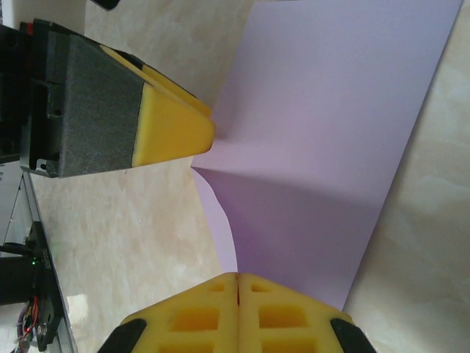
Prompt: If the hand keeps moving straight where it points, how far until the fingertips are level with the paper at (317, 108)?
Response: 7.4 centimetres

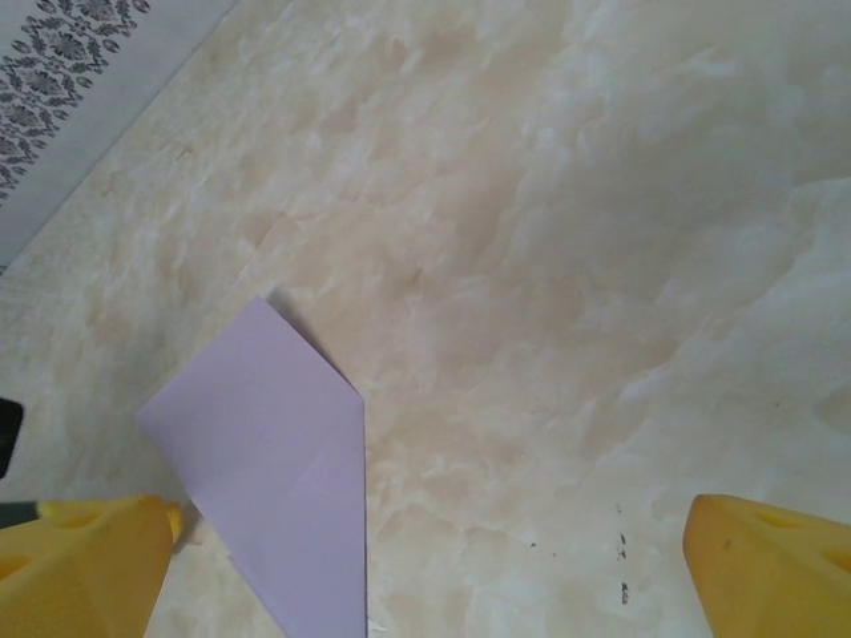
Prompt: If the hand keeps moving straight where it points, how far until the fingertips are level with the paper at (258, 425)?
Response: 16.2 centimetres

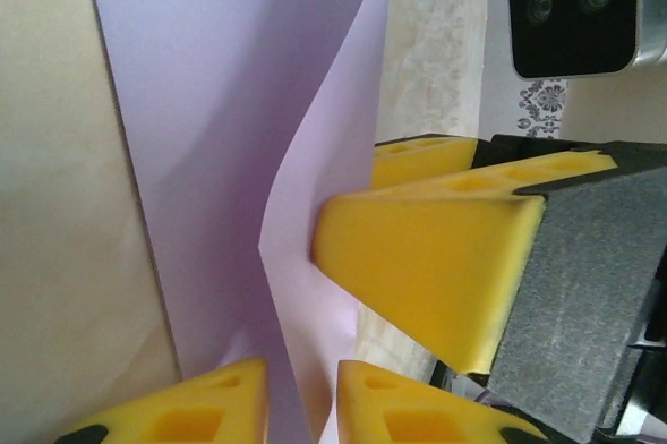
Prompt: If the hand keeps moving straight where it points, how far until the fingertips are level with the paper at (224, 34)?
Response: 3.1 centimetres

